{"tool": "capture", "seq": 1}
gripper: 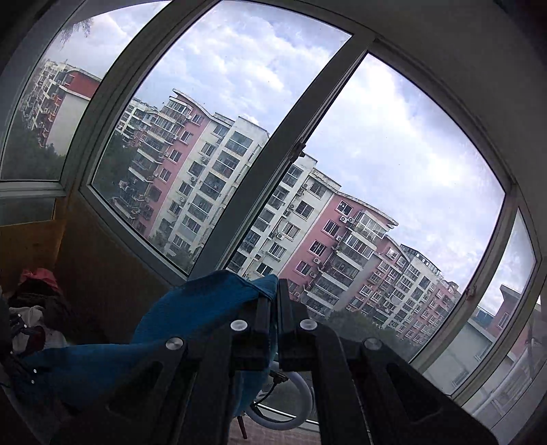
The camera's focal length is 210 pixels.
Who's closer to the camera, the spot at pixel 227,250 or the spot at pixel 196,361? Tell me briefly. The spot at pixel 196,361, by the look of it.
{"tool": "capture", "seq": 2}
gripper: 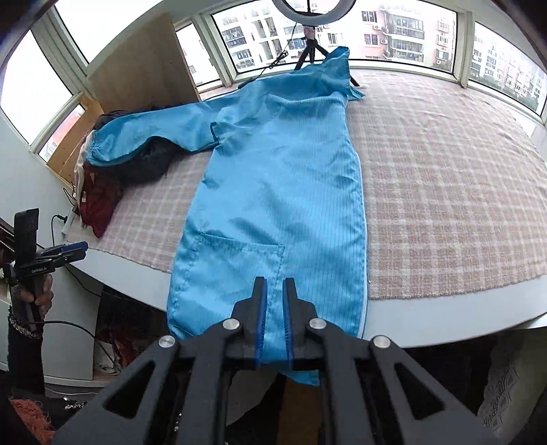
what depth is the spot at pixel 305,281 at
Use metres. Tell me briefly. 0.204m.
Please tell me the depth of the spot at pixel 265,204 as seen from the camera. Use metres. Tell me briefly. Around 0.256m.
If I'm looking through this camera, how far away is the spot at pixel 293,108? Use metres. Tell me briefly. 0.333m.
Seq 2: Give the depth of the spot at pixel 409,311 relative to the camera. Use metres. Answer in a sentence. That's 0.178m.
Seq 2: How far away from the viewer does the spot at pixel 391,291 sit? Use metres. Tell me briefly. 0.193m from the camera.
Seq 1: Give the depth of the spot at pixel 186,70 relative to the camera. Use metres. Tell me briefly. 0.504m.
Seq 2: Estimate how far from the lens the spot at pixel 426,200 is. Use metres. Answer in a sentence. It's roughly 0.229m from the lens.
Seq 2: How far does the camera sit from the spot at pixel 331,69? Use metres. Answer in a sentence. It's roughly 0.343m from the lens.
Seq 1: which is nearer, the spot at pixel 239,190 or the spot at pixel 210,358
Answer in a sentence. The closer one is the spot at pixel 210,358.
